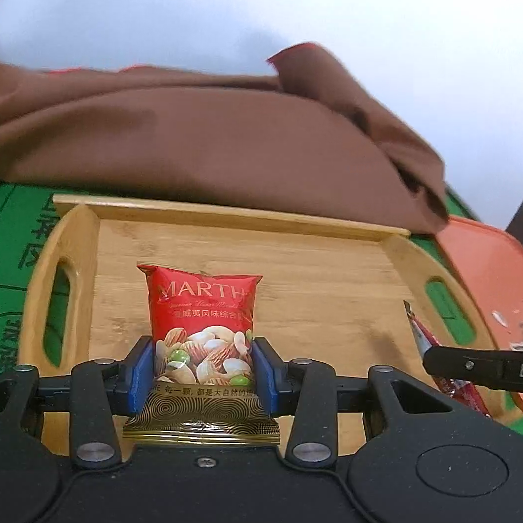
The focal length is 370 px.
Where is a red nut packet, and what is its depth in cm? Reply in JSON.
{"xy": [201, 315], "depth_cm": 14.4}
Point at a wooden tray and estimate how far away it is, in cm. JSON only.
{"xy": [335, 284], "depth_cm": 31.1}
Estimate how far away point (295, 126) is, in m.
0.435
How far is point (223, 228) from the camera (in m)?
0.335
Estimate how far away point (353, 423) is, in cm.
20.8
